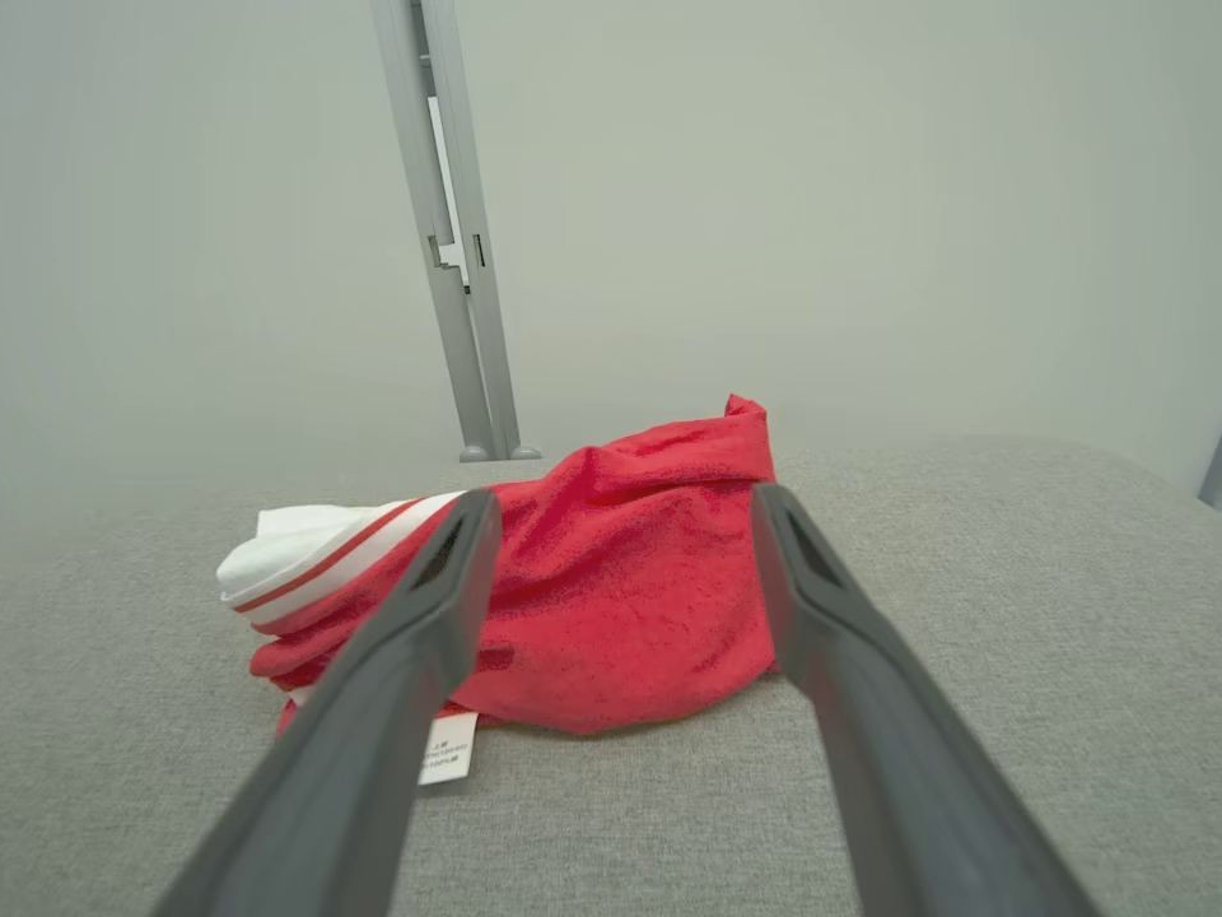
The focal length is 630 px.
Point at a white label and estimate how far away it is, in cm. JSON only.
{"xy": [446, 762], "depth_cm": 23.0}
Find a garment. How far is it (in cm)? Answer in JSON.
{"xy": [628, 638], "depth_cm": 24.8}
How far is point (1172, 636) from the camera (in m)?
0.28
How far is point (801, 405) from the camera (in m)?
0.78
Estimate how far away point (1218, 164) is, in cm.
64.9
